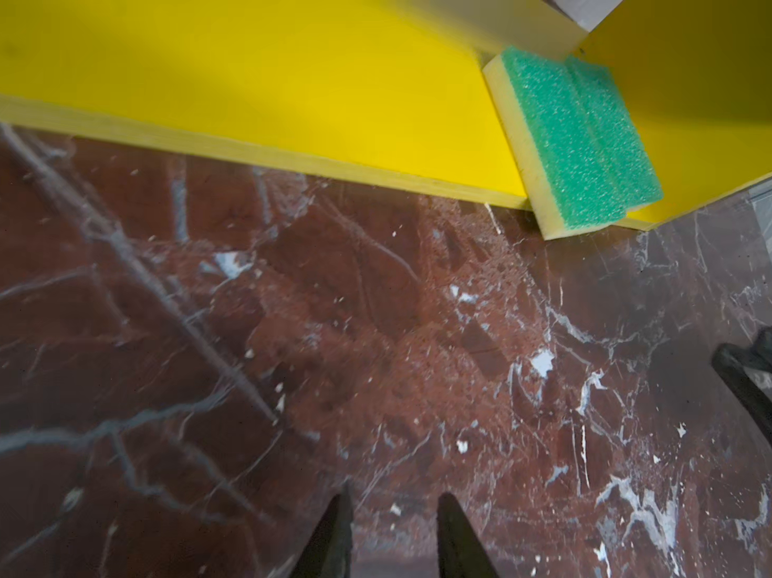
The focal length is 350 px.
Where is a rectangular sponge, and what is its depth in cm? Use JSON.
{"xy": [590, 180], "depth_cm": 23.1}
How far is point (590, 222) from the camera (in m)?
0.219
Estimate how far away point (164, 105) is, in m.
0.125
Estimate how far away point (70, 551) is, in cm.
9.3
